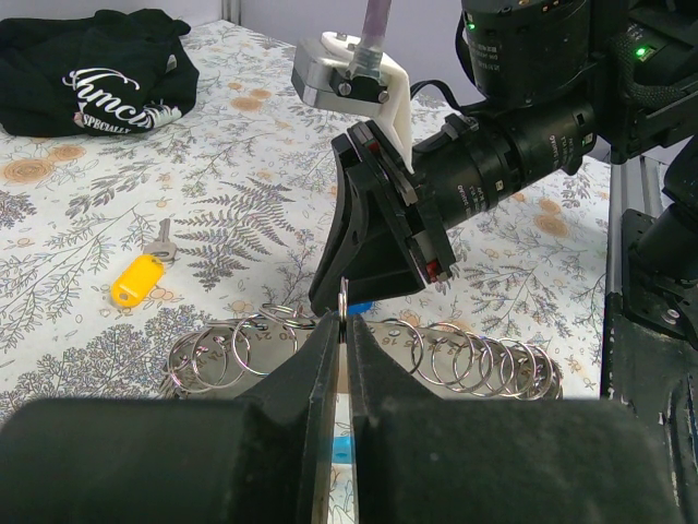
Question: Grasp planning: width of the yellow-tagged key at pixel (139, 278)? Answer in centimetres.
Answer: A grasp on the yellow-tagged key at pixel (139, 278) requires a jaw opening of about 2.2 centimetres.

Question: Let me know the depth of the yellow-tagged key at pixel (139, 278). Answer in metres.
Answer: The distance from the camera to the yellow-tagged key at pixel (139, 278) is 0.306 metres.

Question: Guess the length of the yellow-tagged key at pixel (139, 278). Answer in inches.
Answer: Measured along its longest side, the yellow-tagged key at pixel (139, 278) is about 1.8 inches.

